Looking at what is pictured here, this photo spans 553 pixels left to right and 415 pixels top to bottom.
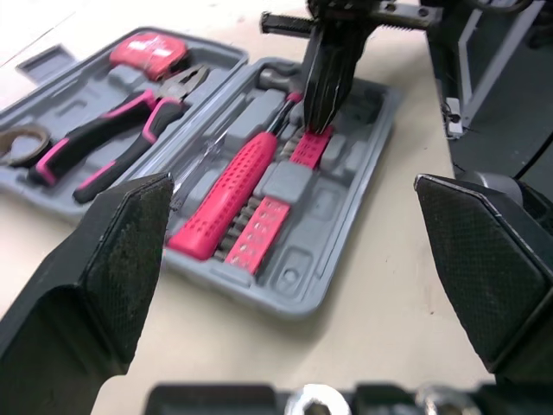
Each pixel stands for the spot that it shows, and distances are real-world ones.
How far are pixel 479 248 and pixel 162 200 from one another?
0.251 feet

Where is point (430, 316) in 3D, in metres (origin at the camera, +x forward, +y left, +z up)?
(0.171, -0.078, -0.056)

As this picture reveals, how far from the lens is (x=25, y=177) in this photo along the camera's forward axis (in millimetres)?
212

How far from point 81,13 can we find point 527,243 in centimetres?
49.4

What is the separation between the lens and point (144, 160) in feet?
0.664

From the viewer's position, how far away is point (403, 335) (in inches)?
6.49

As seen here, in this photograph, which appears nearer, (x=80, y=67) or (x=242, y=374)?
(x=242, y=374)

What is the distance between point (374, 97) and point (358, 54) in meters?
0.044

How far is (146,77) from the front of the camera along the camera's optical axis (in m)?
0.264

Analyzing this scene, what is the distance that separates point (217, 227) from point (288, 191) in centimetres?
4.5

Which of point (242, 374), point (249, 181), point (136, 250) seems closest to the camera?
point (136, 250)

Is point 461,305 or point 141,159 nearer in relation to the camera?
point 461,305

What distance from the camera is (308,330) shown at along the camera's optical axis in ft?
0.543

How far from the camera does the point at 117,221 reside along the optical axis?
6.5cm

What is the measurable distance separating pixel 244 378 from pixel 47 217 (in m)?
0.162

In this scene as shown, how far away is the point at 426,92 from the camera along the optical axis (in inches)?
12.06

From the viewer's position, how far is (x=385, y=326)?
0.168 meters

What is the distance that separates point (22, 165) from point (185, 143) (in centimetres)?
10.5

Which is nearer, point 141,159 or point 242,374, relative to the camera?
point 242,374

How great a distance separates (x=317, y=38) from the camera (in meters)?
0.214

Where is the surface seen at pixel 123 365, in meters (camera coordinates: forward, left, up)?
(0.068, 0.031, -0.032)

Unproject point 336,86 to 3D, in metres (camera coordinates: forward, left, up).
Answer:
(0.212, -0.037, 0.076)

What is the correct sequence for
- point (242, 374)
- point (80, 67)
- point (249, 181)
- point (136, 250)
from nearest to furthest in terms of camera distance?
point (136, 250) → point (242, 374) → point (249, 181) → point (80, 67)
